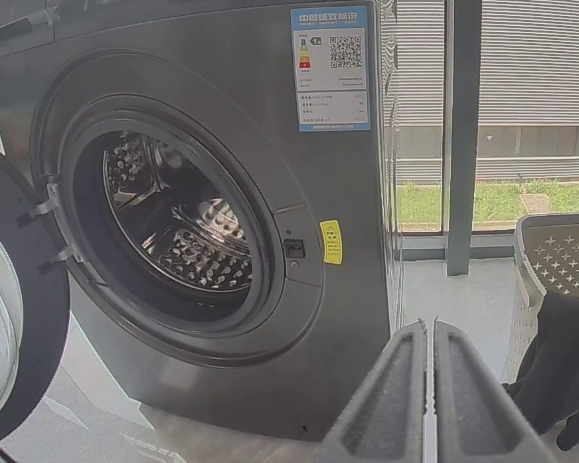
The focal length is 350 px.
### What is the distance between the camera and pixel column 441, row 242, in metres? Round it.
Roughly 0.98m from the viewpoint.

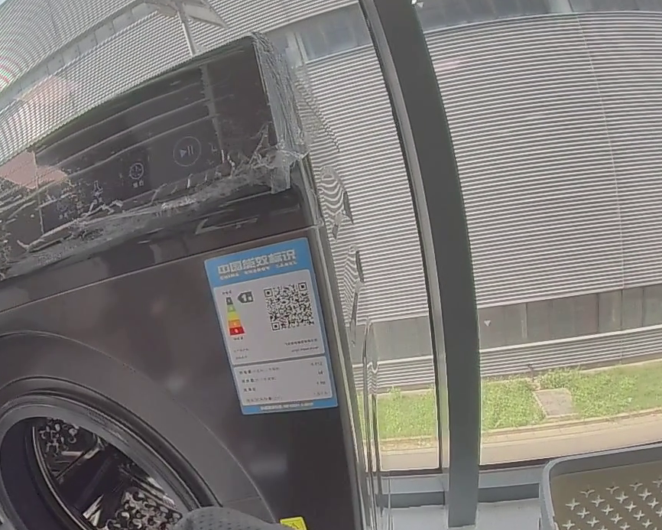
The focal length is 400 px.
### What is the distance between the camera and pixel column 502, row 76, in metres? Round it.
Roughly 0.79m from the viewpoint.

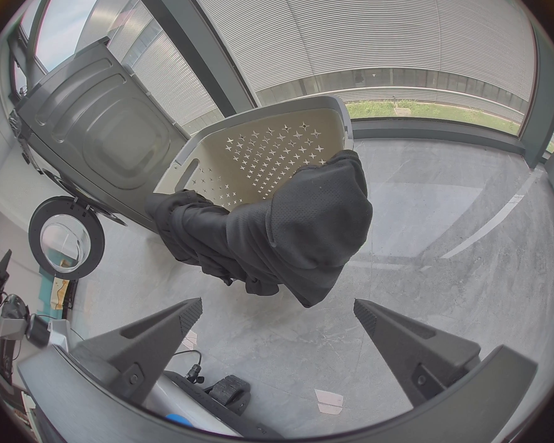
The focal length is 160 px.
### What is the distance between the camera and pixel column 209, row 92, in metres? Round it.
Roughly 0.47m from the viewpoint.

